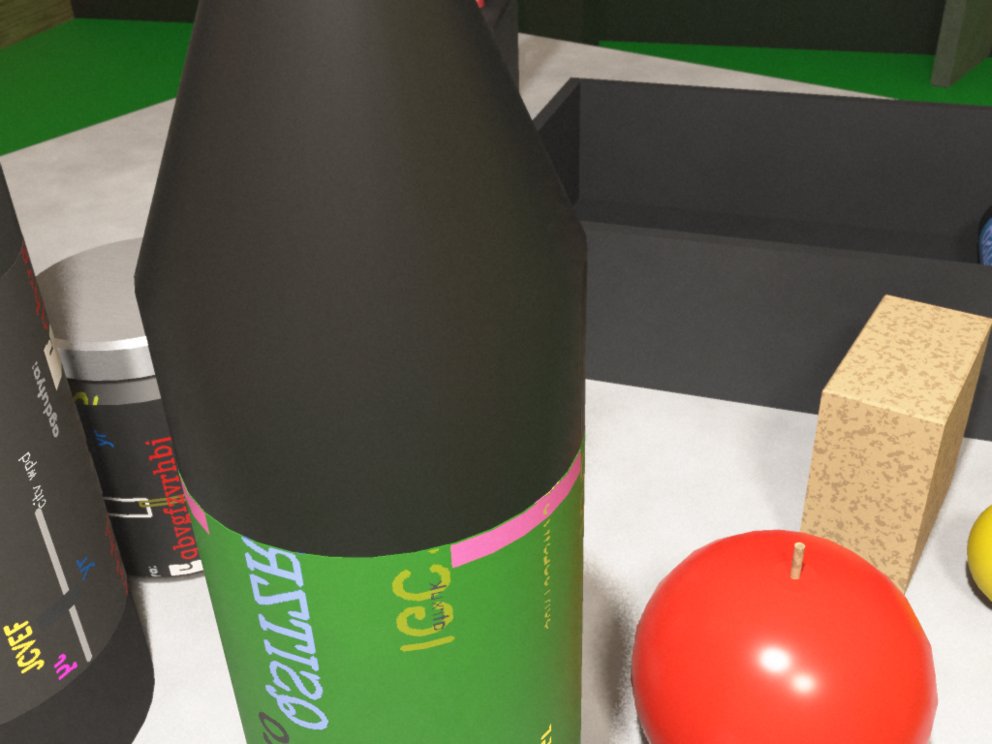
Query: Is the box at [893, 432] more in the foreground than pixel [740, 356]? (yes/no)
Result: Yes.
Query: How far is the box at [893, 432] from pixel [751, 257]? (Unit: m) Leave out the unit.
Result: 0.117
Query: What is the distance between the camera and pixel [751, 257]? (Unit: m) Leave out the unit.
Result: 0.423
Query: Checking: how far is pixel [736, 33] from pixel [812, 401]? (Unit: m) Leave out the unit.
Result: 2.854
Query: Pick the nearer of pixel [664, 494] and pixel [736, 33].
Result: pixel [664, 494]
Query: So how far away from us is pixel [872, 413] in this picture? (Unit: m) Leave out the unit.
Result: 0.330
Query: Distance of pixel [565, 730] from the lens? (Unit: m) Leave out the unit.
Result: 0.219
